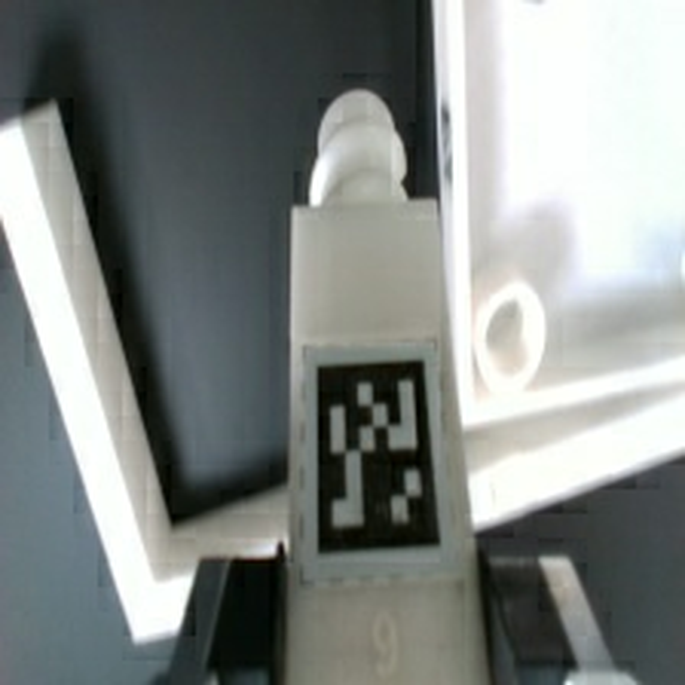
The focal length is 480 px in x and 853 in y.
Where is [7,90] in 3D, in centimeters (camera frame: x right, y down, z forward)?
(-16.5, -6.8, 23.4)

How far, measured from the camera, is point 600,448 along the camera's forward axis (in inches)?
9.84

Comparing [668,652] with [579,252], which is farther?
[668,652]

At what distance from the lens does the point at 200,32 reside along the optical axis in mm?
230

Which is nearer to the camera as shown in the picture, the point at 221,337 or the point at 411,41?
the point at 411,41

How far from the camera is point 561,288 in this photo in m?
0.258

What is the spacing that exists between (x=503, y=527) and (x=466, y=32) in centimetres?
16.5

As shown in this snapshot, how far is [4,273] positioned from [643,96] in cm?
32.9

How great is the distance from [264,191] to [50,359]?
0.114 metres

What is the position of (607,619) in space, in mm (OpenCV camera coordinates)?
(169, 104, 316)

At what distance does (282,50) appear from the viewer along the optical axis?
232 millimetres

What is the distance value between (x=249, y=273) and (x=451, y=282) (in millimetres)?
105

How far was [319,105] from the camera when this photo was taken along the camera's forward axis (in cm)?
23.8

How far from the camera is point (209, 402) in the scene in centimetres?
27.4

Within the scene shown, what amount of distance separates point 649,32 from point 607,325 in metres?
0.085

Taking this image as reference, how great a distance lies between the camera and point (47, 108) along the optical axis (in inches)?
9.25

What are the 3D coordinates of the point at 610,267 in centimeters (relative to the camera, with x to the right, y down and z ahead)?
(13.9, -2.1, 25.6)

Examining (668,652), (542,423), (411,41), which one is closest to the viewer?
(411,41)

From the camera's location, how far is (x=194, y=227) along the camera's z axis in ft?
0.824

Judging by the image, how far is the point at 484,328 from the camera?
9.28 inches

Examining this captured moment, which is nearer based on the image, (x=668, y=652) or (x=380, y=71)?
(x=380, y=71)

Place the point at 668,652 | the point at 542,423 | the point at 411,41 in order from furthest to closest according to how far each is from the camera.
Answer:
1. the point at 668,652
2. the point at 542,423
3. the point at 411,41
